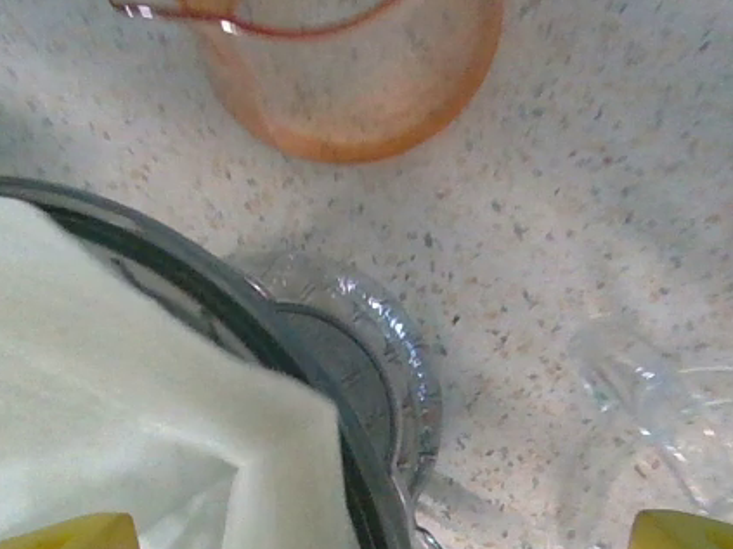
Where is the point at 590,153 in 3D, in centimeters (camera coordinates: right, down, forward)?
(7.7, -4.2, 23.4)

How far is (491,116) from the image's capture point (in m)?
0.24

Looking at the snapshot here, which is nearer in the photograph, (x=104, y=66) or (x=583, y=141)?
(x=583, y=141)

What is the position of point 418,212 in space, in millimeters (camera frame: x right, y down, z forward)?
(18, -22, 240)

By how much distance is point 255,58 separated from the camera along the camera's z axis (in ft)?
0.81

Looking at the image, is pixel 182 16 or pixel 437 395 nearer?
pixel 182 16

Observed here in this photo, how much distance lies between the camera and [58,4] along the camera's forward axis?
0.847 feet

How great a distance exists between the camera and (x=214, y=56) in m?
0.25

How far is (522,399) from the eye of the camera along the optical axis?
0.23 m

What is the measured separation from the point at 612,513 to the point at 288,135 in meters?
0.17

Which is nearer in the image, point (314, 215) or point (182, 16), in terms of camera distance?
point (182, 16)

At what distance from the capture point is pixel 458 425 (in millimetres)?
236

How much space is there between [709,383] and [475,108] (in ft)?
0.41

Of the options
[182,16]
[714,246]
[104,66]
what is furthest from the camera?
[104,66]

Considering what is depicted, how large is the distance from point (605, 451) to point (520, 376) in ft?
0.13

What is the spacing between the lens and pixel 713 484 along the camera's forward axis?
0.741ft

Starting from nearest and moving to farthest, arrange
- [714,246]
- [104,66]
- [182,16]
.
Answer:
[182,16] < [714,246] < [104,66]

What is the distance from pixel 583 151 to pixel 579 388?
0.269 ft

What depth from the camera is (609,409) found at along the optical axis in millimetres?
231

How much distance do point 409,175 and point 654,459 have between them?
0.424ft

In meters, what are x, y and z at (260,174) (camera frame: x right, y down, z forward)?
(-0.038, -0.036, 0.247)

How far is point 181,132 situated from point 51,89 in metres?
0.05

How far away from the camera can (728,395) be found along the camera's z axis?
0.23m
